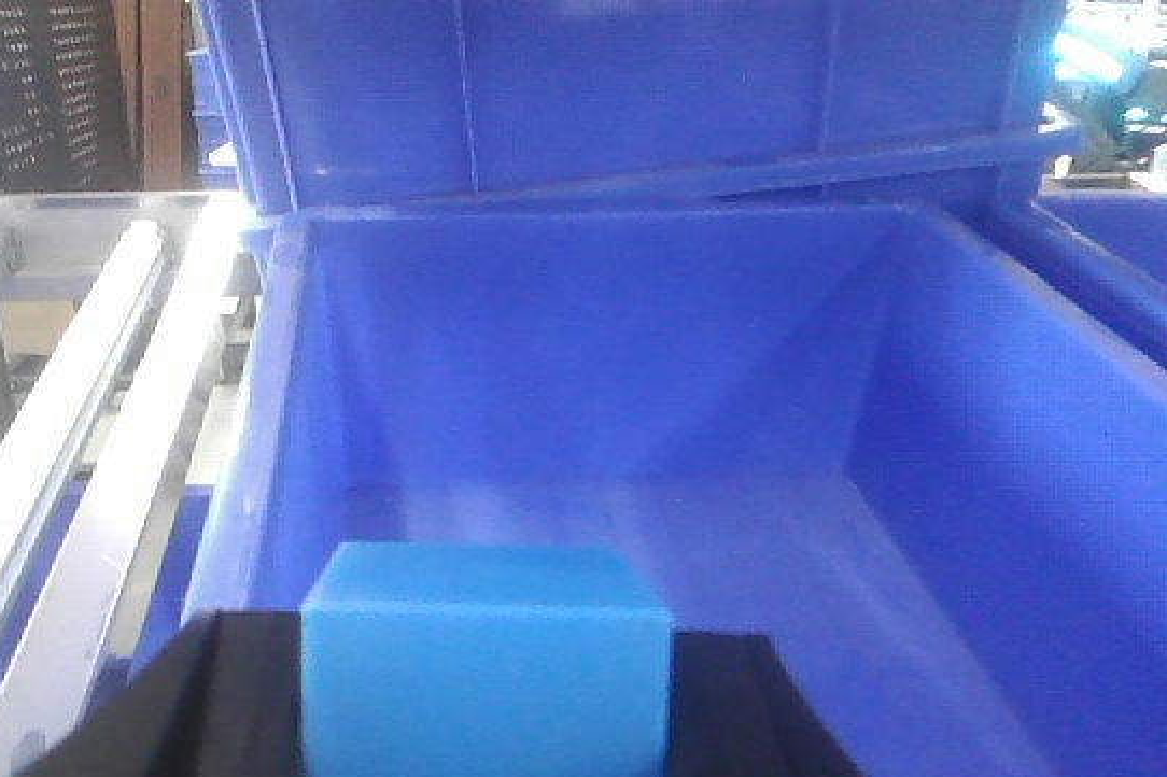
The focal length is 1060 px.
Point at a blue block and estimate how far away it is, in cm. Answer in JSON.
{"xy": [489, 683], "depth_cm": 9.7}
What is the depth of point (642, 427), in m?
0.632
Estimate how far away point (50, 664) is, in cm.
48.5
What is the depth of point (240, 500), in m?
0.338
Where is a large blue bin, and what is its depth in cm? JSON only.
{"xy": [371, 102], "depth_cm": 56.4}
